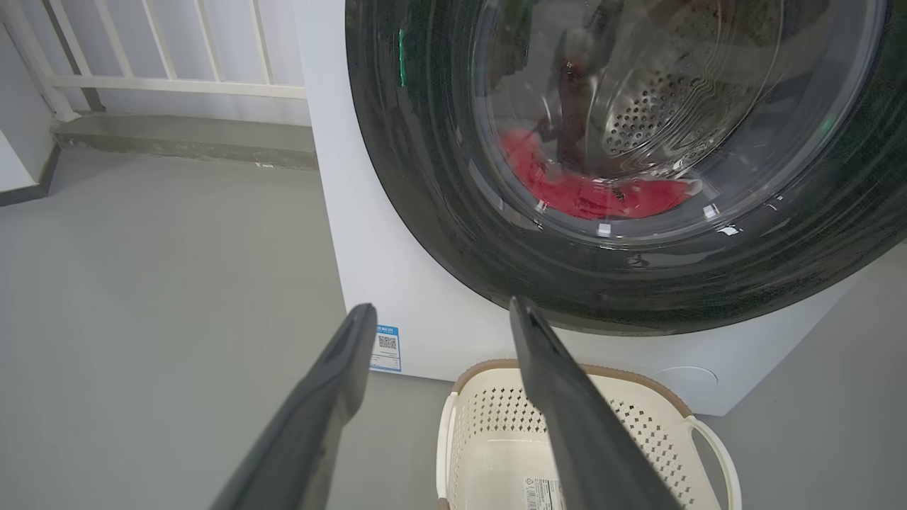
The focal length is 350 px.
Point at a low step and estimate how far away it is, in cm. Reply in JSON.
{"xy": [178, 134], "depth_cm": 112.4}
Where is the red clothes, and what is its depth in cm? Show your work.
Position in the image: (581, 195)
Edges: (510, 160), (666, 210)
Size in pixels = √((666 - 510)² + (210 - 160)²) = 164 px
Physical size ≈ 16.8 cm
Depth = focal length · physical size / size in pixels = 350 · 16.8 / 164 = 35.9 cm
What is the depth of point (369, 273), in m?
0.416
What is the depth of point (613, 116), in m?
0.327
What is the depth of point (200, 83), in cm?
105.9
